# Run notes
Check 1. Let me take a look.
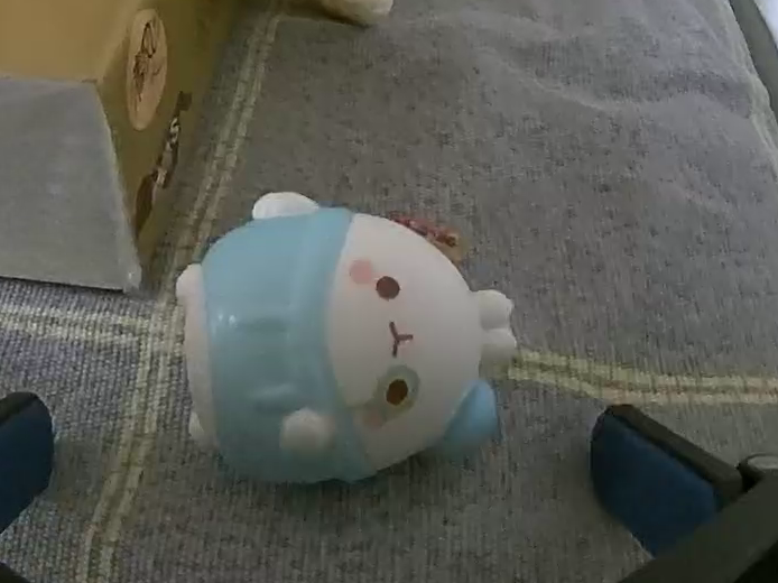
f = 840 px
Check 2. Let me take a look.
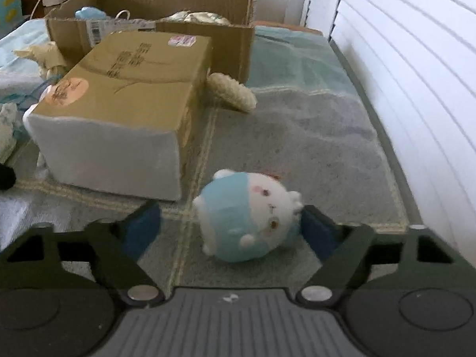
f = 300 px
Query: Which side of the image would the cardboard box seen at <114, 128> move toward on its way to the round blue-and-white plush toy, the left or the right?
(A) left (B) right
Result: B
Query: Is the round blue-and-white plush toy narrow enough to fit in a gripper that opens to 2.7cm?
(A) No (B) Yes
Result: A
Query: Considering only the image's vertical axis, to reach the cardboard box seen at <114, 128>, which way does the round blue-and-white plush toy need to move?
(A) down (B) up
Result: B
